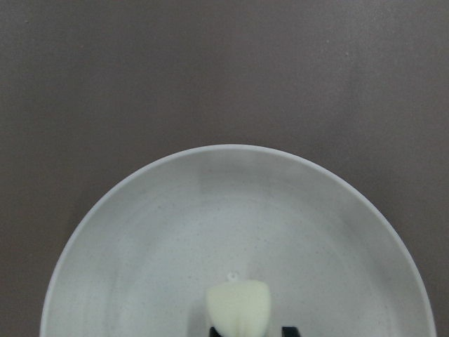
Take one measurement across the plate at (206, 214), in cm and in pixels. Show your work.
Actual span ≈ 17.4 cm
Edges: (69, 240), (400, 240)
Span in pixels = 400 − 69 = 331 px
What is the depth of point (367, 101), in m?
0.200
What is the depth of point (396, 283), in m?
0.166
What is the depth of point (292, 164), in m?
0.174
